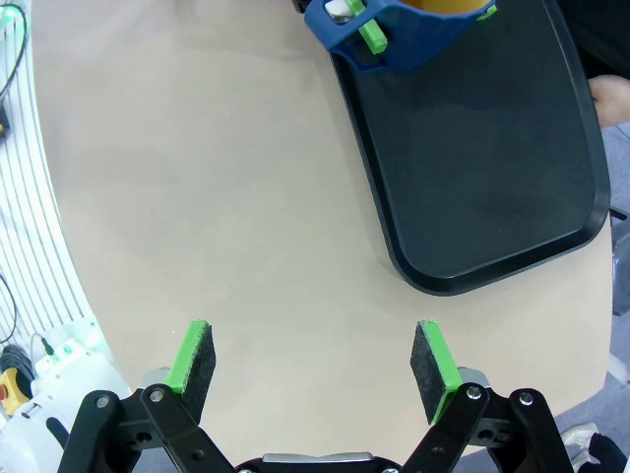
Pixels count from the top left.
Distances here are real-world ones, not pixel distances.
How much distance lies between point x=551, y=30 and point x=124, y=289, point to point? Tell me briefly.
The 3D distance between point x=551, y=30 and point x=124, y=289 comes to 53.9 cm.
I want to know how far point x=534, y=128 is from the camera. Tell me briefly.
Looking through the camera, point x=534, y=128 is about 29.6 cm away.
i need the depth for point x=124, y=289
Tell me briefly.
The photo places point x=124, y=289 at a depth of 34.2 cm.
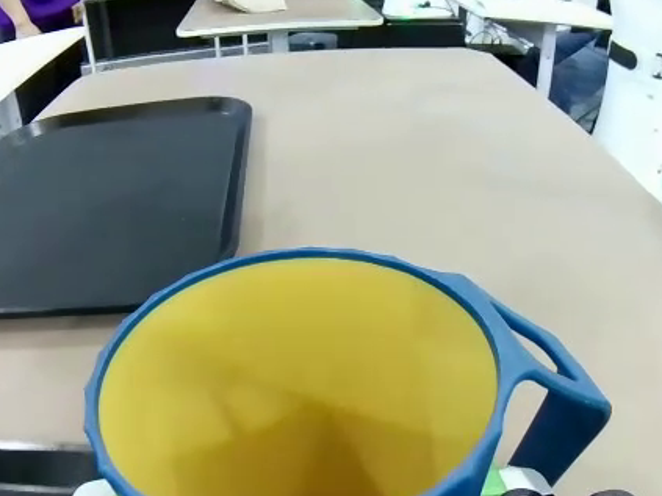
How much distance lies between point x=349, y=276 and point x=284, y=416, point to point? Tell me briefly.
The 3D distance between point x=349, y=276 and point x=284, y=416 comes to 4.3 cm.
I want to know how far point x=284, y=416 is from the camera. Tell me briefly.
Looking through the camera, point x=284, y=416 is about 14.4 cm away.
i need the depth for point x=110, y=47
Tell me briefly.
The photo places point x=110, y=47 at a depth of 399.2 cm.
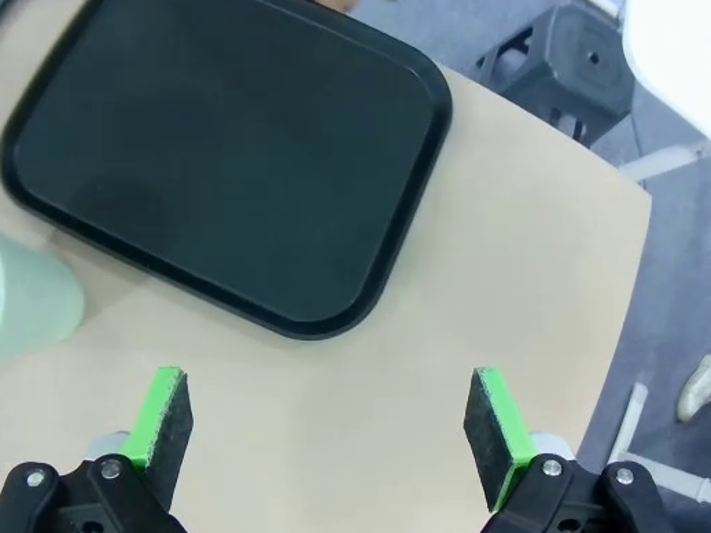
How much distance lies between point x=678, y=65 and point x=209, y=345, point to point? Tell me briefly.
The 3D distance between point x=678, y=65 and point x=209, y=345 comes to 63.2 cm.
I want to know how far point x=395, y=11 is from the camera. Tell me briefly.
Looking through the camera, point x=395, y=11 is about 144.7 cm away.
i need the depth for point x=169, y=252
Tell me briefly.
The photo places point x=169, y=252 at a depth of 36.3 cm.
